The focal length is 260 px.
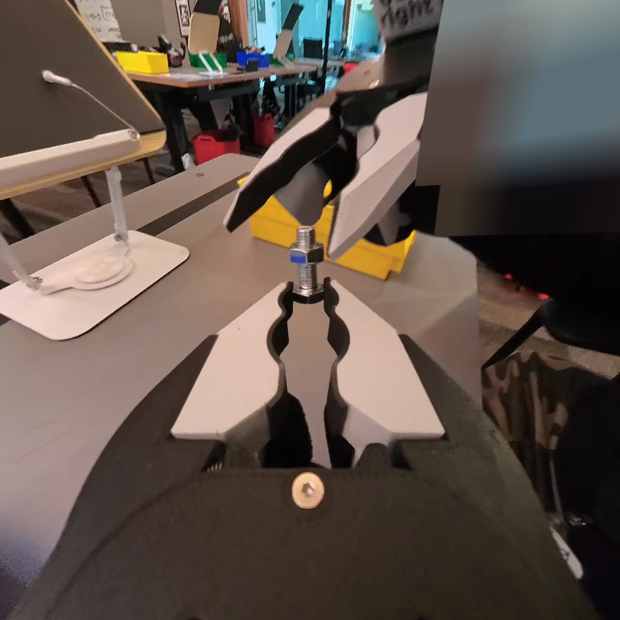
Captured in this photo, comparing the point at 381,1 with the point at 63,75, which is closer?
the point at 381,1

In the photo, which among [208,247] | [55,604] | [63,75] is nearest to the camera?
[55,604]

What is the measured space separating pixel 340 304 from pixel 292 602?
0.087 m

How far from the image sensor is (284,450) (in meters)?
0.248

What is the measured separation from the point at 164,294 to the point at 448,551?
0.422 meters

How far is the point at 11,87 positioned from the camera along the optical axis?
267 mm

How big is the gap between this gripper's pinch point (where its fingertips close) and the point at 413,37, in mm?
165

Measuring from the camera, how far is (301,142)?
0.161 meters

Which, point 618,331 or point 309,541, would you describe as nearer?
point 309,541

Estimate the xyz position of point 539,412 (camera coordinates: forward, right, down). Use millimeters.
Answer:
(292, 258, 115)

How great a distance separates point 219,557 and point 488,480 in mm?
53

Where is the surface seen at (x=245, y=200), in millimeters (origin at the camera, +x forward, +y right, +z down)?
(154, -38, -65)

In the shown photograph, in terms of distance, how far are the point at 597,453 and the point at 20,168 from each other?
572 millimetres

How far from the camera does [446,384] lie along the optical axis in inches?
2.96

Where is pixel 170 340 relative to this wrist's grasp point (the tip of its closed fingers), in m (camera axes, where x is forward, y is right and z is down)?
(0.177, -0.177, 0.054)

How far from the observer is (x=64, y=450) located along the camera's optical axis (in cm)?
23.7

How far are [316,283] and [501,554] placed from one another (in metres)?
0.111

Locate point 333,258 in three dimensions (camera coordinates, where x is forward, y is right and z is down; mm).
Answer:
(112, 10, -22)

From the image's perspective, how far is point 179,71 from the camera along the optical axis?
2125mm

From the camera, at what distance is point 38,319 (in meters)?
0.335

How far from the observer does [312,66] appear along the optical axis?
329.4 centimetres

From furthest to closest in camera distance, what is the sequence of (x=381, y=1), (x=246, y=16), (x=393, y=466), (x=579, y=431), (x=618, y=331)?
(x=246, y=16) → (x=618, y=331) → (x=579, y=431) → (x=381, y=1) → (x=393, y=466)

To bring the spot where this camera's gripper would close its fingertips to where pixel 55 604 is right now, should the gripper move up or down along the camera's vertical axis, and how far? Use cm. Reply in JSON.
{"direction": "down", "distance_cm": 5.8}

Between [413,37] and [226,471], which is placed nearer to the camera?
[226,471]

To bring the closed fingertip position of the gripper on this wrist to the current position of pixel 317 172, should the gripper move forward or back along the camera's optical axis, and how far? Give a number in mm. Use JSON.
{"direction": "forward", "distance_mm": 31}

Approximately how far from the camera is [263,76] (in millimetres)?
2428

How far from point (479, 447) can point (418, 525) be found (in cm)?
2.6
